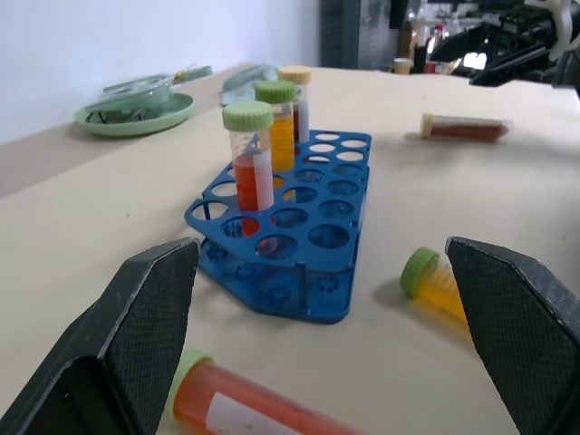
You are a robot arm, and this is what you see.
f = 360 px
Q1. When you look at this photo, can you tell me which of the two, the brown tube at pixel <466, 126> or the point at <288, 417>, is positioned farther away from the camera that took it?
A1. the brown tube at pixel <466, 126>

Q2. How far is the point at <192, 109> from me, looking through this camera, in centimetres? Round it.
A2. 61 centimetres

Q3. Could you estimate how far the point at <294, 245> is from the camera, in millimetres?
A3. 235 millimetres

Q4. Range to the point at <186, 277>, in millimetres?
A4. 90 millimetres

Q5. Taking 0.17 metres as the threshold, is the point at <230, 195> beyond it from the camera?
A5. yes

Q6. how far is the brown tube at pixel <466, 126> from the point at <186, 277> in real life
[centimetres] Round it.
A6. 49 centimetres

